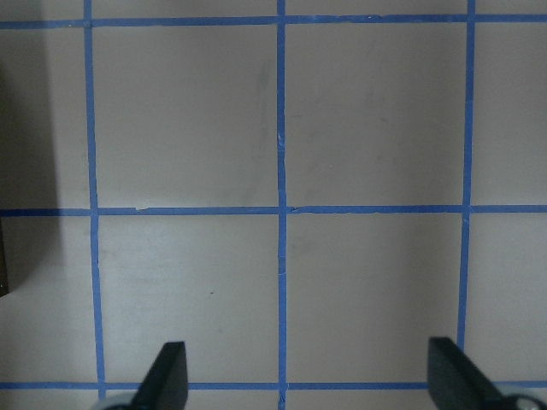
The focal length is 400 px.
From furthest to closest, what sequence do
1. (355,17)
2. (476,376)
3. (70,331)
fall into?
(70,331) > (355,17) > (476,376)

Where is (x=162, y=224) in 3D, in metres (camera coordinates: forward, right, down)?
(0.517, -0.152, 0.029)

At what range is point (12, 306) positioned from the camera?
527 mm

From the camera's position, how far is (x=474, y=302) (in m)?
0.522

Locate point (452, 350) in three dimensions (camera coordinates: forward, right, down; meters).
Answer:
(0.133, 0.059, 0.050)

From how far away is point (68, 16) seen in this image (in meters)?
0.495

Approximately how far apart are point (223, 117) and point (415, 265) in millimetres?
315

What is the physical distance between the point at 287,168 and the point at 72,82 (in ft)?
0.971

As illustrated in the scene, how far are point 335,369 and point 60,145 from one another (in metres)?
0.467

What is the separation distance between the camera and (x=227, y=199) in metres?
0.513

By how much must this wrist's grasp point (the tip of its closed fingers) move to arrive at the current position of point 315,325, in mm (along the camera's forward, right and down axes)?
(367, 39, 105)

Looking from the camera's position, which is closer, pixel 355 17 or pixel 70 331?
pixel 355 17

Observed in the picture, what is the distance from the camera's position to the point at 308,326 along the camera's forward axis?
527 millimetres

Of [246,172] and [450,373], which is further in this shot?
[246,172]

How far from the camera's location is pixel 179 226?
20.35 inches

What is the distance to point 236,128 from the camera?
506mm

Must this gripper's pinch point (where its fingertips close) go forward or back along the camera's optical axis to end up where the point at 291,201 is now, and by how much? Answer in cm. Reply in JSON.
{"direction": "forward", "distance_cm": 35.3}

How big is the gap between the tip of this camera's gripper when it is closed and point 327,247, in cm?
36.2

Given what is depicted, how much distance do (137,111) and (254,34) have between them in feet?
0.583

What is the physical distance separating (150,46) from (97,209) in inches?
8.68

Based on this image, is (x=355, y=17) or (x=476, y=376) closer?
(x=476, y=376)

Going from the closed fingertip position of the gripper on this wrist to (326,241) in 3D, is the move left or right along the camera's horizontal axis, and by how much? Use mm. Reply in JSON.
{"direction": "right", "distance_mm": 52}

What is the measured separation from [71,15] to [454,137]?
509 mm

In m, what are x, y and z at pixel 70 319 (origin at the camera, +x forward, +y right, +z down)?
(0.528, -0.279, 0.158)

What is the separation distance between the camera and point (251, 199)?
1.684 feet

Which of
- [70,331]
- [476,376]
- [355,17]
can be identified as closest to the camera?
[476,376]

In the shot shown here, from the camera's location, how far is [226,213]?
51.5 centimetres
